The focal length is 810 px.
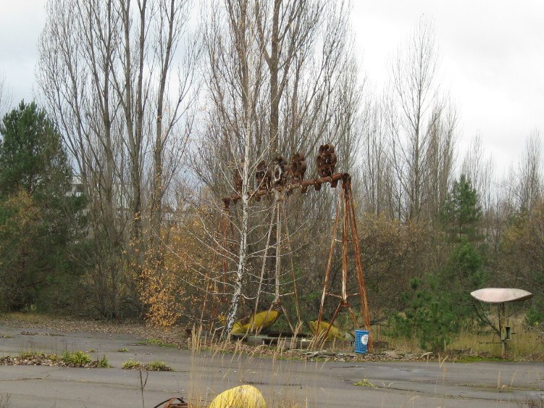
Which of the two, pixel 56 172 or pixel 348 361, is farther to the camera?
pixel 56 172

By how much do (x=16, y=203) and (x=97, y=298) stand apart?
5433mm

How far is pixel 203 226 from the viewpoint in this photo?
69.9ft

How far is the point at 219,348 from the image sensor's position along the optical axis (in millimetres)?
8364

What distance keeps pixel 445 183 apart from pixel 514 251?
1500cm

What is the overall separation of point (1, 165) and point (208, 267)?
20.4m

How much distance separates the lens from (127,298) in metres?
32.9

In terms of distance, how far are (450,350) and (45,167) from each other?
78.8ft

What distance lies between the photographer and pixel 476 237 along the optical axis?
46450 millimetres

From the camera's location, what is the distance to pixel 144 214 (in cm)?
3131

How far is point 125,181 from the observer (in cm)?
3406

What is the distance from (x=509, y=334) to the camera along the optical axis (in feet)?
67.2

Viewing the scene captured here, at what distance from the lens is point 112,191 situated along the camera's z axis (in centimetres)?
3368

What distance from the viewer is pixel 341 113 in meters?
29.3

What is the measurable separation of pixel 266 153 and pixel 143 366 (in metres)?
8.11

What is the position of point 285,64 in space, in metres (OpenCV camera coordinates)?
(0.41, -4.44, 26.01)

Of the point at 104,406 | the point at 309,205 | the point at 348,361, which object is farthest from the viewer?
the point at 309,205

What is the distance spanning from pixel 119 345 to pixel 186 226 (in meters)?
4.09

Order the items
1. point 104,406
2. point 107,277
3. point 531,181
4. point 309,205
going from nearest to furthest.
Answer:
point 104,406
point 309,205
point 107,277
point 531,181

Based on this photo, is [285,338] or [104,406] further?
[285,338]

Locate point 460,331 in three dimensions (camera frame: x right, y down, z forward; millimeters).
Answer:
(5214, 3539, 22728)

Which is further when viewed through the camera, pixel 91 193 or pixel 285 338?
pixel 91 193

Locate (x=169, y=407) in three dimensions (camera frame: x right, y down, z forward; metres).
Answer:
(-1.19, 2.37, 9.37)
